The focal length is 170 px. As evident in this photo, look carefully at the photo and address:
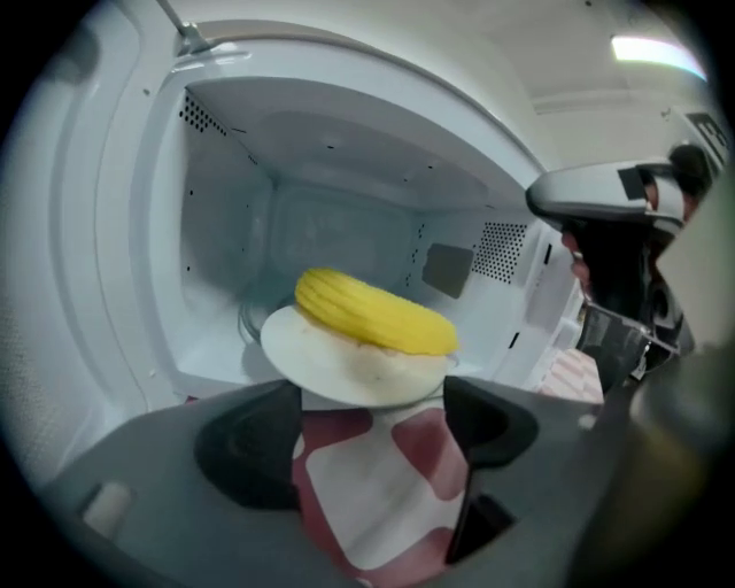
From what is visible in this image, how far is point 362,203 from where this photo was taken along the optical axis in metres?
0.312

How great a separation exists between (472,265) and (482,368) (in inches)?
4.89

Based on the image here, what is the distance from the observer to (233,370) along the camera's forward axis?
0.097 m

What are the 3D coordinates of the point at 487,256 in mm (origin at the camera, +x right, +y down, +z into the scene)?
(139, -45, 180)

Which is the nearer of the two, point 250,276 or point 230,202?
point 230,202

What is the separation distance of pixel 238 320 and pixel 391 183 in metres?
0.267

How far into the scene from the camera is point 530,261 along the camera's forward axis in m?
0.128

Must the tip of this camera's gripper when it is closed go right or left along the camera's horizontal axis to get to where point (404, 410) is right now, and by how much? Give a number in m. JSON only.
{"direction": "right", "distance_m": 0.025}

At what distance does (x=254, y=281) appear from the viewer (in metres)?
0.237

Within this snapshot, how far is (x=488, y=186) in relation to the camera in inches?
4.93

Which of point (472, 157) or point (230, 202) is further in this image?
point (230, 202)

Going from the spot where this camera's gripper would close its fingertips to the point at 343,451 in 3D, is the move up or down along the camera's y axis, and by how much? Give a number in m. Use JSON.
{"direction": "down", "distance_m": 0.065}

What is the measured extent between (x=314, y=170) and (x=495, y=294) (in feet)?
0.959

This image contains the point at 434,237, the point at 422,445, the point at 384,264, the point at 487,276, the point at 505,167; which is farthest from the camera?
the point at 384,264

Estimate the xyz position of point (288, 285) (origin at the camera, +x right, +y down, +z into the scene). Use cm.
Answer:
(-12.9, -1.4, 26.0)

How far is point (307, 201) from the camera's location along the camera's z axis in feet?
0.935

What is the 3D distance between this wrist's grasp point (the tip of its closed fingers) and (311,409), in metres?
0.060

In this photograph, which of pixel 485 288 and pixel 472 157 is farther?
pixel 485 288

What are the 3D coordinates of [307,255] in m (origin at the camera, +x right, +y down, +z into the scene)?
(-0.120, -0.075, 0.317)

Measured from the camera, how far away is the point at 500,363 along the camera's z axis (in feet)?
0.527

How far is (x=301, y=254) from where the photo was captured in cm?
31.3

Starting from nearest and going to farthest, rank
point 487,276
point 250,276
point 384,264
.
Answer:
point 487,276 < point 250,276 < point 384,264

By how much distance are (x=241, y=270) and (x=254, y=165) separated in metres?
0.142

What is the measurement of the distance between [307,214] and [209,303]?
22.8 centimetres

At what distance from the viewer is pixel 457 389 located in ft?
0.232

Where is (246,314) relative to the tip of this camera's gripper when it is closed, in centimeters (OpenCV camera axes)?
(-13.7, -3.3, 4.8)

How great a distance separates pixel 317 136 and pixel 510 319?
0.265m
